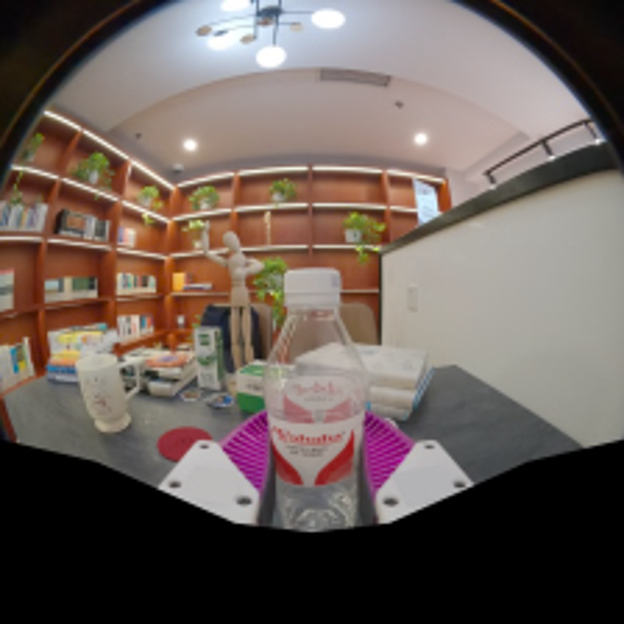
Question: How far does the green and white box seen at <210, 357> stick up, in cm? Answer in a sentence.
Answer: It stands 13 centimeters high.

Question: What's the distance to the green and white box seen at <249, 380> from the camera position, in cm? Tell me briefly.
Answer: Estimated at 39 centimeters.

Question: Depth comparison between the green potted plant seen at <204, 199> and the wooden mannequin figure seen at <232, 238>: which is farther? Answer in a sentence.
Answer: The green potted plant sits farther back.

